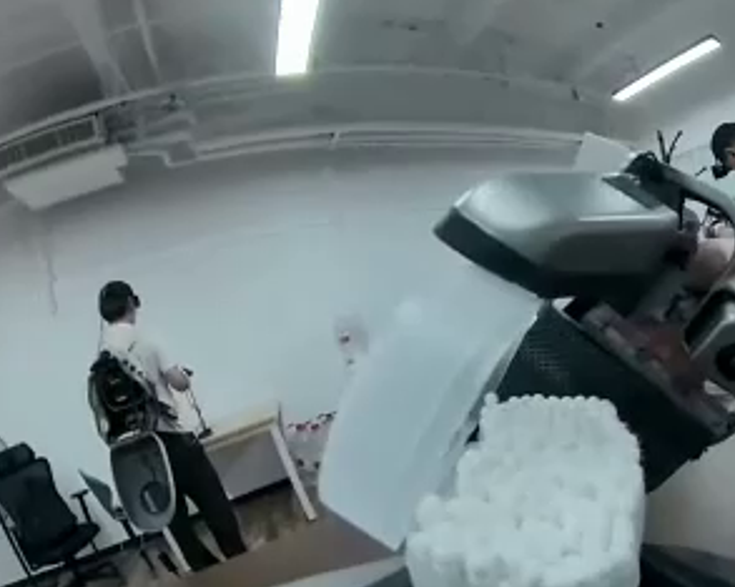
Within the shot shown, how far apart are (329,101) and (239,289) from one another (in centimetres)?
181.4

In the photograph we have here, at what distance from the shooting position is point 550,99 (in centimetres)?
398.3

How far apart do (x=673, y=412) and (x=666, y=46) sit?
197.45 inches

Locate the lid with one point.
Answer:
[412, 415]

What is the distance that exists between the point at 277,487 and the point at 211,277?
1.76m

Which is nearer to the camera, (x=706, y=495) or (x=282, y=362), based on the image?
(x=706, y=495)

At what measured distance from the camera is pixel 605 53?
344.8 cm

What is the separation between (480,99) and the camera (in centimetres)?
380.6

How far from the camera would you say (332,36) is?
310.4cm

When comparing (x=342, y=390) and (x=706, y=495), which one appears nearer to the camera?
(x=706, y=495)

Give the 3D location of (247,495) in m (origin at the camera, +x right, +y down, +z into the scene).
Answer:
(-1.086, 1.578, 3.033)

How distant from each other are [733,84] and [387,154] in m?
3.85

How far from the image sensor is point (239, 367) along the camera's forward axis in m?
3.18

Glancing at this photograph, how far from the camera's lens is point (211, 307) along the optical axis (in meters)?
3.24

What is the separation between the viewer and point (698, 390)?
10.3 centimetres

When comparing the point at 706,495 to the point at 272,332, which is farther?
the point at 272,332

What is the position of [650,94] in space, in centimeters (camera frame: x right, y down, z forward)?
(319.9, -272.6, 369.1)

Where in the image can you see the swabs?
[530,482]

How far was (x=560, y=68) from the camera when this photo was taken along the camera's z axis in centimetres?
378.4
